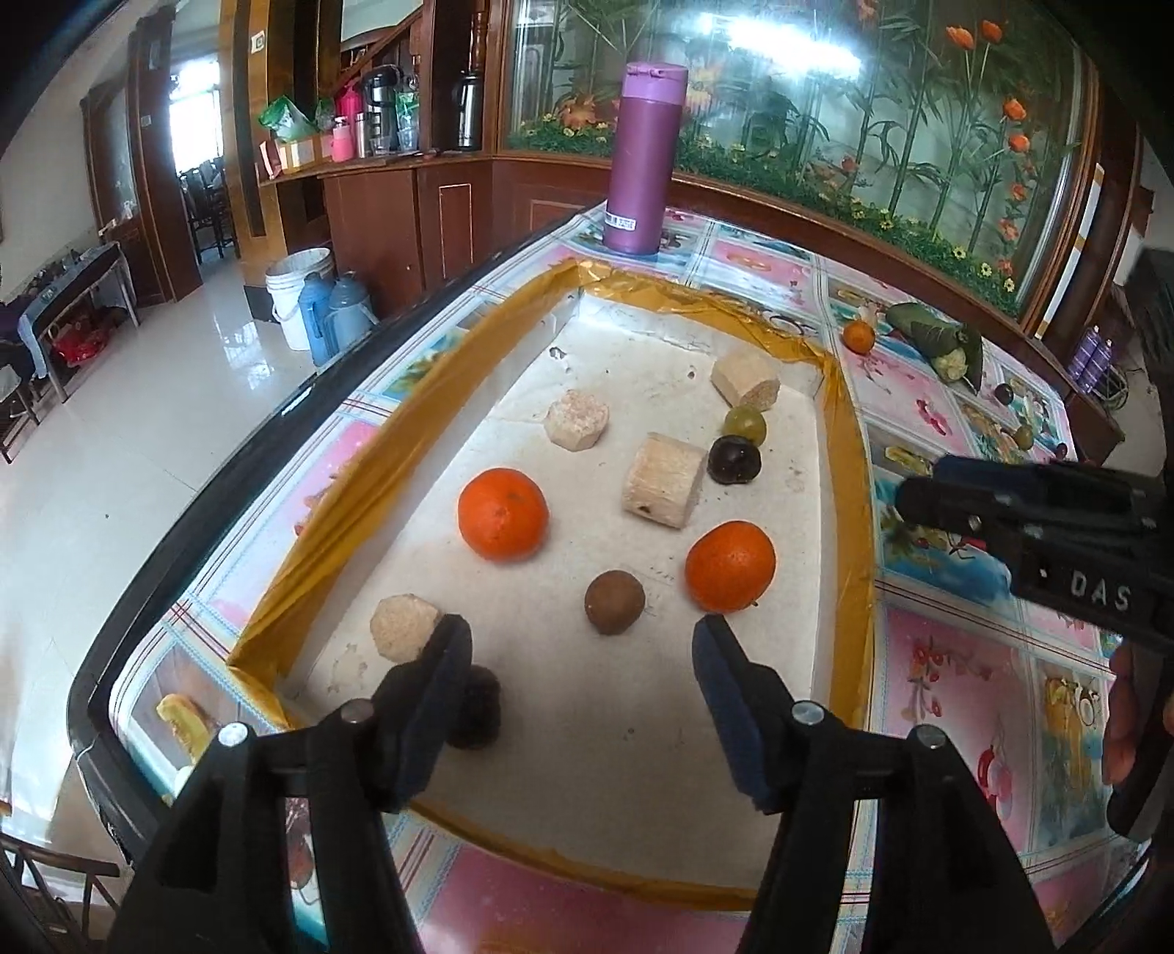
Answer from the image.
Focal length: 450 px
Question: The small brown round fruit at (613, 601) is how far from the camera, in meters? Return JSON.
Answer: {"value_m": 0.151}

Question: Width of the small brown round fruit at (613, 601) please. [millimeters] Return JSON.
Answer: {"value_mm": 22}

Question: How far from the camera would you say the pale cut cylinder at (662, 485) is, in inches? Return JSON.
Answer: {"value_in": 6.9}

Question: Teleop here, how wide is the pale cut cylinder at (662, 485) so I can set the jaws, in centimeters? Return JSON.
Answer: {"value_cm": 2.9}

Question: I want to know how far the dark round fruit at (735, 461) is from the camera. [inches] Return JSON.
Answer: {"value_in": 8.0}

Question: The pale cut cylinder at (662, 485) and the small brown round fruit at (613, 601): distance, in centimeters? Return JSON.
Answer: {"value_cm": 5.1}

